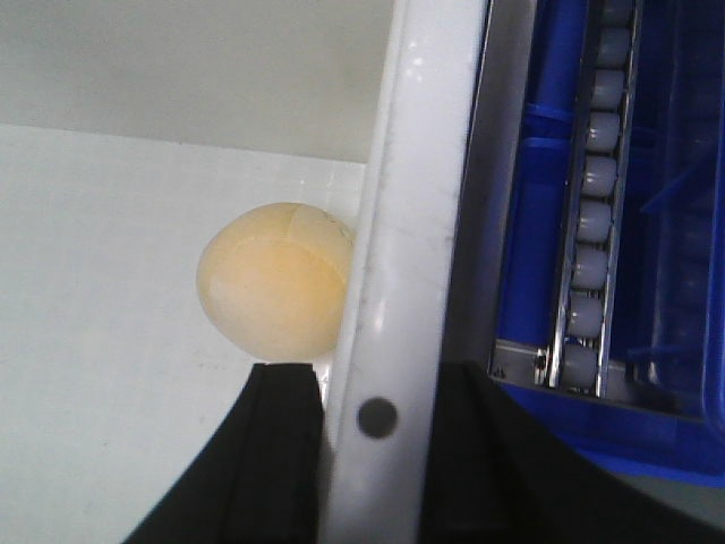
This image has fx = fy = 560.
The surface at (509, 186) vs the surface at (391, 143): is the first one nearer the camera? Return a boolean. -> false
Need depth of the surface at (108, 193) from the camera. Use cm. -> 35.4 centimetres
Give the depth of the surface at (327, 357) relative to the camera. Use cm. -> 27.3 centimetres
